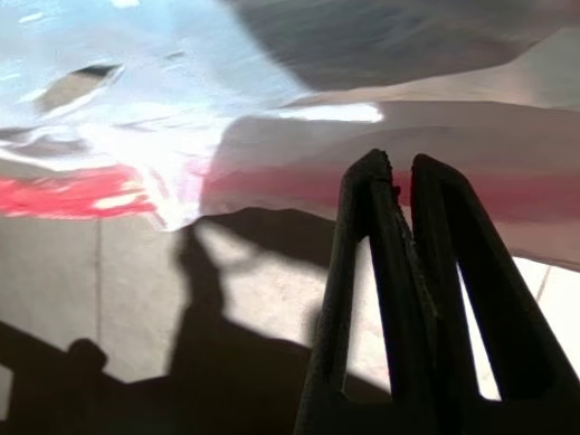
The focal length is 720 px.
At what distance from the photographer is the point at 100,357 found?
59.4cm

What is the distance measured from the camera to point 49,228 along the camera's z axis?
0.553m

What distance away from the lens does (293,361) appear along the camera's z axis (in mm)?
521

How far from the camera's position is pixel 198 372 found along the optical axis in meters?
0.559

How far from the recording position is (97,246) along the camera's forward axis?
1.777ft

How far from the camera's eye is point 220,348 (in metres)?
0.540

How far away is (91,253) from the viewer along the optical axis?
0.546 meters

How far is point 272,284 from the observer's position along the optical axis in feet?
1.631

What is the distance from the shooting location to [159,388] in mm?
583

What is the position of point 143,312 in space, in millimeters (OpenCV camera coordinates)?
(-108, 71, 553)
